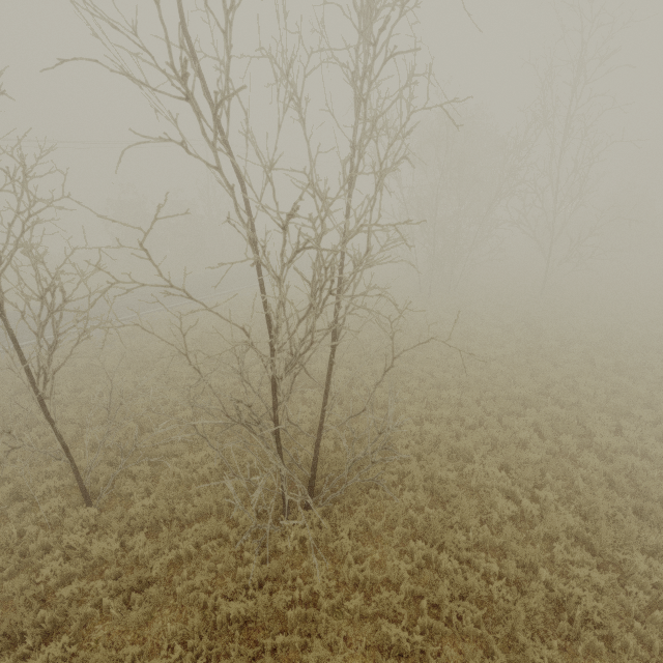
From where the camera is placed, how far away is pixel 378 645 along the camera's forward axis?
18.7 feet

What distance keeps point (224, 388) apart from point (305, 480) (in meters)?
5.77

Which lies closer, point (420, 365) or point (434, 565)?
point (434, 565)

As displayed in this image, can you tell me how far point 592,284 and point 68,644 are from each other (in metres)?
30.8

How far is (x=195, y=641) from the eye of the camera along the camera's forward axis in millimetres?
5441

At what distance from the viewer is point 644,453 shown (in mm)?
9641

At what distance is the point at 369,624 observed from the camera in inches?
232

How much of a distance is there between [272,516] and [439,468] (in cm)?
434

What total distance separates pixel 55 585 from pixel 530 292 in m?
27.4

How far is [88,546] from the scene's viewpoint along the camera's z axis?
6.73m

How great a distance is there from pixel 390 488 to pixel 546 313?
16.0m

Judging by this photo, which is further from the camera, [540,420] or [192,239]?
[192,239]

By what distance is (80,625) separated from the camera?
5.96m

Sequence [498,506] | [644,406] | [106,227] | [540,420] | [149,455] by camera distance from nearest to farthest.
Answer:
1. [498,506]
2. [149,455]
3. [540,420]
4. [644,406]
5. [106,227]

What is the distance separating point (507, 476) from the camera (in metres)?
9.03

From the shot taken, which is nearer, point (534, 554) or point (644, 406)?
point (534, 554)

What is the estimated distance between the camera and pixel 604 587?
604cm

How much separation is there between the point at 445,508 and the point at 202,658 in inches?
225

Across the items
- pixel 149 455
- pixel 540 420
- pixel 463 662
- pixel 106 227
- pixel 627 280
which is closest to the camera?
pixel 463 662

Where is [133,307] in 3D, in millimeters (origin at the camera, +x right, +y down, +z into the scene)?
(-12866, -1579, 21500)

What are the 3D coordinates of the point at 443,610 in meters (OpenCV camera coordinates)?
(2.01, 4.98, 5.92)
